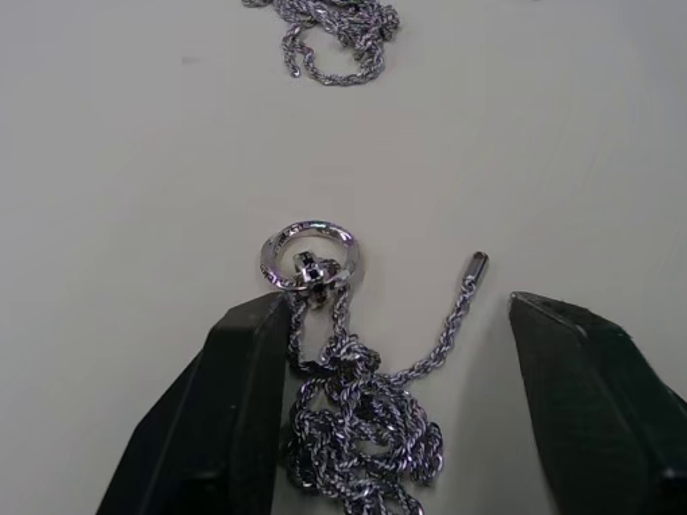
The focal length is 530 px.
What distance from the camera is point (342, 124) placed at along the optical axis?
132mm

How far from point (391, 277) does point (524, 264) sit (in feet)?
0.090

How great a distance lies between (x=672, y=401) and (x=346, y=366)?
2.00 inches

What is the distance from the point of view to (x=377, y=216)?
0.116 m

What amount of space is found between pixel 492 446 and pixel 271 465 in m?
0.037

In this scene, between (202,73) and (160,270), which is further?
(202,73)

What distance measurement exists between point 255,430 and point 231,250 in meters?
0.052

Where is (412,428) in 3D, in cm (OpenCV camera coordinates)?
(1.2, 2.9, 8.9)

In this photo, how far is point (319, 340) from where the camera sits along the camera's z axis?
0.334 feet

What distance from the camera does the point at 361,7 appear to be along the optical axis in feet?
0.502

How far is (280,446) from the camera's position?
90mm

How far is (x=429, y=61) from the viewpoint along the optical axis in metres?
0.144

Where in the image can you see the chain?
(363,442)

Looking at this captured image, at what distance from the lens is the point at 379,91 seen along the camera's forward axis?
0.138 metres

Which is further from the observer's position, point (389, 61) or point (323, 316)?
point (389, 61)

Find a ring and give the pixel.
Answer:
(270, 258)

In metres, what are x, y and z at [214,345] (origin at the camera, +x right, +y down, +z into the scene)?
(-0.017, 0.012, 0.072)

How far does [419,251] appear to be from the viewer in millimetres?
111

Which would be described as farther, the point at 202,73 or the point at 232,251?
the point at 202,73
